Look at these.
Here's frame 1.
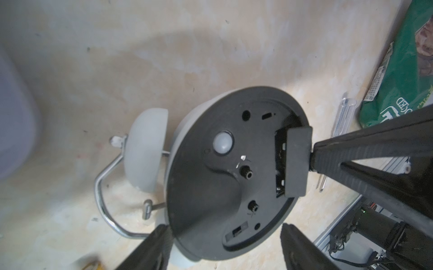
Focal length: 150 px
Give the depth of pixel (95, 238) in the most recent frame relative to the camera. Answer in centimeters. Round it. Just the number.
11

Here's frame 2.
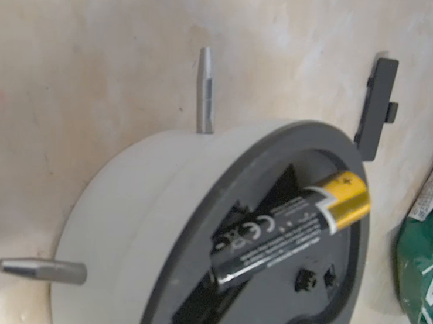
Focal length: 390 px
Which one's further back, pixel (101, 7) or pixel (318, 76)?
pixel (318, 76)

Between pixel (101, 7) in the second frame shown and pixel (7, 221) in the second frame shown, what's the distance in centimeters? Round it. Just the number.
6

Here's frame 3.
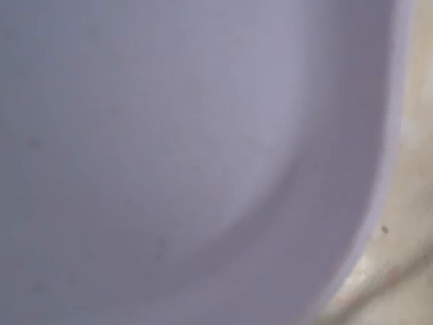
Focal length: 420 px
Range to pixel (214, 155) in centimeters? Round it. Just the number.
6

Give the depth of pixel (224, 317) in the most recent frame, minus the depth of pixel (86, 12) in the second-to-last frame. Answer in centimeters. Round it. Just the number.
-5

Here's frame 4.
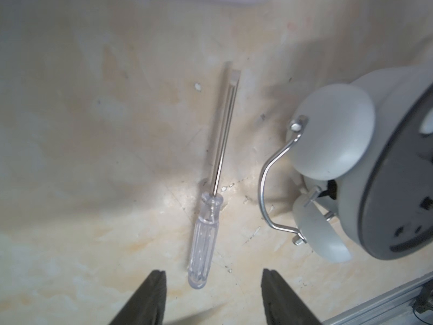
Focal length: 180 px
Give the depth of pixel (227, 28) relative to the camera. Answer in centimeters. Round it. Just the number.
9

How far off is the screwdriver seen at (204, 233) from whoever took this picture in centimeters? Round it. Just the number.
13

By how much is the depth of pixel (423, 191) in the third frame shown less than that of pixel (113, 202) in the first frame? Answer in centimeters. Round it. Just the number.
4

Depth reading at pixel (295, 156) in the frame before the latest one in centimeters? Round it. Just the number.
6

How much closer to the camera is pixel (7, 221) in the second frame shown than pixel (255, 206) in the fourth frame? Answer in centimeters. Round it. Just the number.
4

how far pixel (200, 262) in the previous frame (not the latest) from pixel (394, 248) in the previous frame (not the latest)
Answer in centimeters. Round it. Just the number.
4

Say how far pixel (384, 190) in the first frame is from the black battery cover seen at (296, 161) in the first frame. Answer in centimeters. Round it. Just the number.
5

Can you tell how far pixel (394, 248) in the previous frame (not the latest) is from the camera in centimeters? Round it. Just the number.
7

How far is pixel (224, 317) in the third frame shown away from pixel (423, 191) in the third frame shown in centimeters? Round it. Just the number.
4

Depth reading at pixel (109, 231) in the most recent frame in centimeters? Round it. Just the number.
11

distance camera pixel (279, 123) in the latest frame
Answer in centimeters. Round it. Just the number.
12

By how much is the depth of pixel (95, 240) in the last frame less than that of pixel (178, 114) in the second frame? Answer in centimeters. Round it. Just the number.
4

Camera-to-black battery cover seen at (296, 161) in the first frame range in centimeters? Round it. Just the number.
10

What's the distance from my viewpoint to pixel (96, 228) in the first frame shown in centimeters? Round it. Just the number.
11

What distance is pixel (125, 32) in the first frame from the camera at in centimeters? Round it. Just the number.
9

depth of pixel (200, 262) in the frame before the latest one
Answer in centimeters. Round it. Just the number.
6

